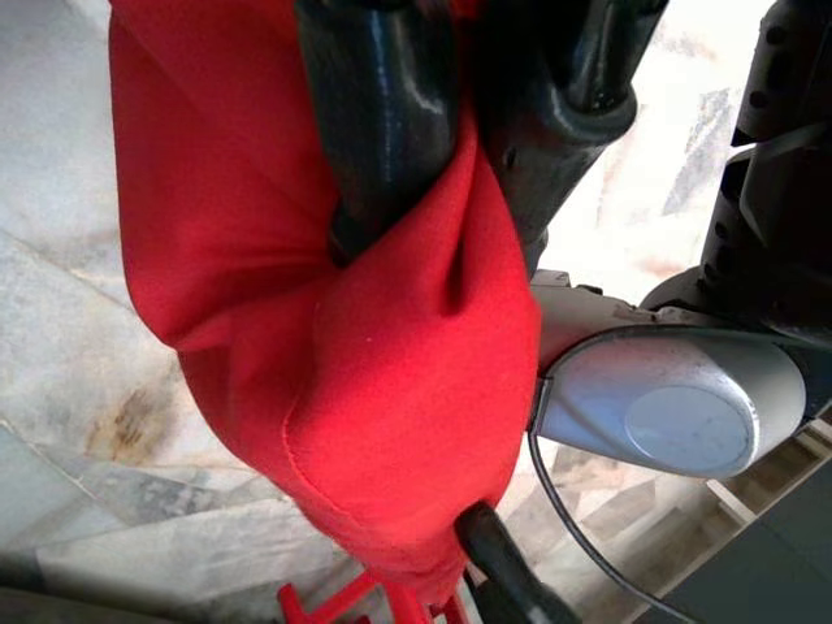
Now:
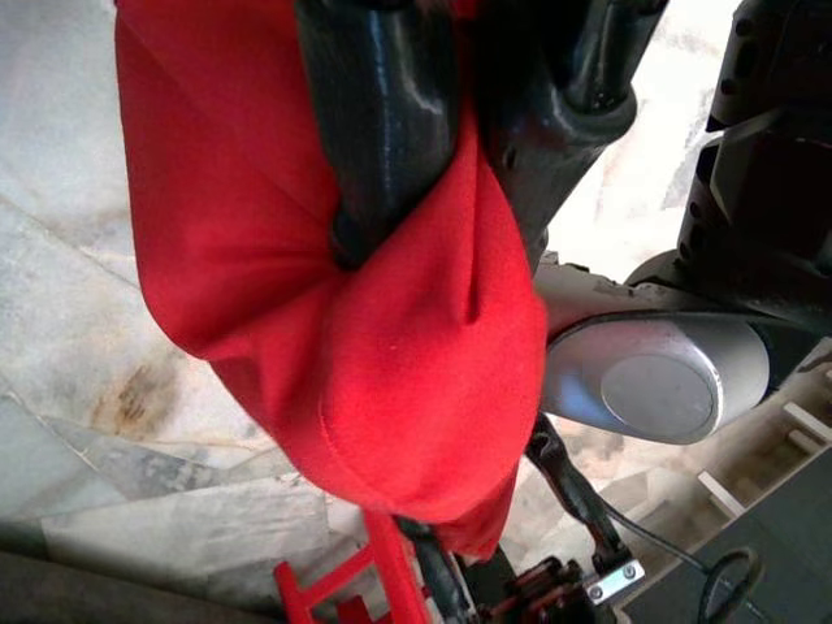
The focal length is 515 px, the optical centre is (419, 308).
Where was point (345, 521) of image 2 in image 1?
hidden
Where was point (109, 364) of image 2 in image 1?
[104, 389]
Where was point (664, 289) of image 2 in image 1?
[689, 313]
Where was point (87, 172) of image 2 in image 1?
[77, 193]
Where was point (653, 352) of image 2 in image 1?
[681, 383]
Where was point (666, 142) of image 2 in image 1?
[666, 147]
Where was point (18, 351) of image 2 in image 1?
[9, 378]
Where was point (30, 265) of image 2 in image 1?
[20, 290]
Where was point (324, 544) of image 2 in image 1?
[328, 564]
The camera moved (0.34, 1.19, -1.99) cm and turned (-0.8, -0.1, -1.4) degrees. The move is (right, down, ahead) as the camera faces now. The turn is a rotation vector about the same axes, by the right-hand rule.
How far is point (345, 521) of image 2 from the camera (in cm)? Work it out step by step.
Same point in image 1: hidden, so can't triangulate
Depth ≈ 125.6 cm
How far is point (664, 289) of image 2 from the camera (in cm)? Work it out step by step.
Same point in image 1: (689, 313)
Lens distortion: small
With the camera's turn undone = (689, 313) rotated by (0.8, 0.1, 1.4) degrees = (690, 312)
Parallax in x = 690 − 664 = 26 px
Pixels from centre = 690 − 419 = 271 px
Depth = (focal length × move right − pixels from centre × move ahead) / parallax = (515 × 0.34 − 271 × (-1.99)) / 26 = (175.1 − (-539.29)) / 26 = 714.39 / 26 = 27.5 cm
